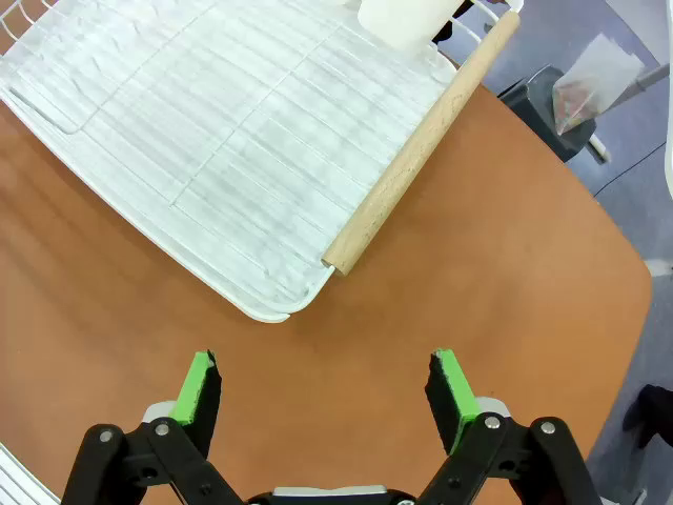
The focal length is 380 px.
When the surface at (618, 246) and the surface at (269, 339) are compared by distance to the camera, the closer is the surface at (269, 339).
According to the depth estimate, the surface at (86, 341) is 10.4 inches from the camera.
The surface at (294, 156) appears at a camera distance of 12.4 inches.
